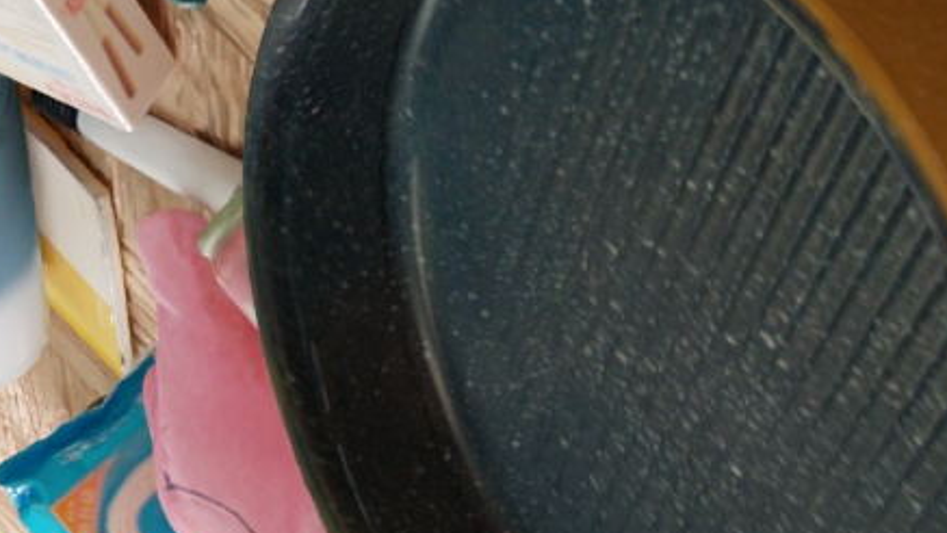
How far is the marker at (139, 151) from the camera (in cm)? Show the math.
Edge pixels: (36, 93), (234, 193)
Actual size across the view ≈ 6.7 cm
Size in the image = √((234 − 36)² + (193 − 93)²) = 222 px
Focal length ≈ 1990 px
Depth = focal length × actual size ÷ size in the image = 1990 × 6.7 ÷ 222 = 60.1 cm
